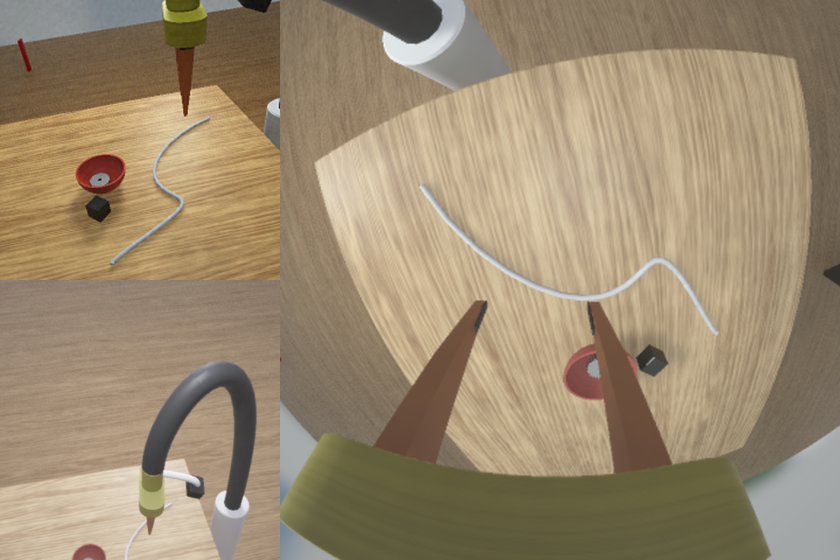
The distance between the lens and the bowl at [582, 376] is 13.0 in.
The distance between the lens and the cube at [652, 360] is 11.9 in.
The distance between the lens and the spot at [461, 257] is 10.7 in.
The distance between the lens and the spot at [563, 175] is 9.3 in.
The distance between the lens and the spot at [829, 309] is 56.3 in.
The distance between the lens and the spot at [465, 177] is 9.3 in.
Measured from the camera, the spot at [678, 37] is 30.8 in away.
